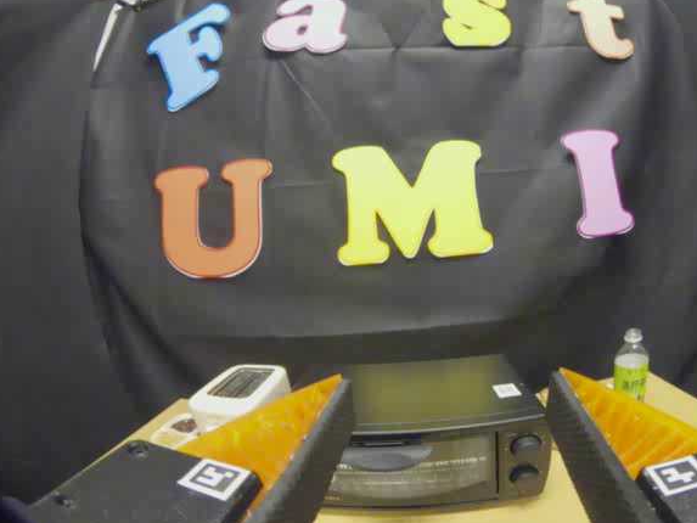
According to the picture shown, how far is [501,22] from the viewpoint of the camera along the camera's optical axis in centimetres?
91.6

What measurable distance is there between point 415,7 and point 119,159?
1.001 metres

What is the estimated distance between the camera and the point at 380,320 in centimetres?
88.5

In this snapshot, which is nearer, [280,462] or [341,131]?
[280,462]

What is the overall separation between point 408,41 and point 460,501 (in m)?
1.190

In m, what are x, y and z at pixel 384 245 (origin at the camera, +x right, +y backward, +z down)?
(0.082, -0.911, -0.043)

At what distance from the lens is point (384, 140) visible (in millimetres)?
943

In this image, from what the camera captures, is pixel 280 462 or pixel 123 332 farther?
pixel 123 332

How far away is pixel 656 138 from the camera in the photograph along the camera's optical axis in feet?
2.704

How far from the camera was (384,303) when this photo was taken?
89.0 centimetres

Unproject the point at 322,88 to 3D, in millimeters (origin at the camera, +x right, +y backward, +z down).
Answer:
(-90, -957, -512)

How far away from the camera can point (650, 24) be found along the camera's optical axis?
2.664 ft

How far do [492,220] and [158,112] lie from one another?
0.999 m

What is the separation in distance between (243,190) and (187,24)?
737 millimetres

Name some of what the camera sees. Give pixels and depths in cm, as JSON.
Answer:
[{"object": "black toaster oven", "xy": [440, 443], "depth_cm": 39.7}, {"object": "small bottle", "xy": [631, 365], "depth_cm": 50.7}, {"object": "white toaster", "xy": [241, 391], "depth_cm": 63.9}]

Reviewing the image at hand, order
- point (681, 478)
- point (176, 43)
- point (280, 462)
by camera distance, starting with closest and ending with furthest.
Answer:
point (681, 478) → point (280, 462) → point (176, 43)

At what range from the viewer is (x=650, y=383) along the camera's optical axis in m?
0.618

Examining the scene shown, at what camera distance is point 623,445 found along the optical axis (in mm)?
76
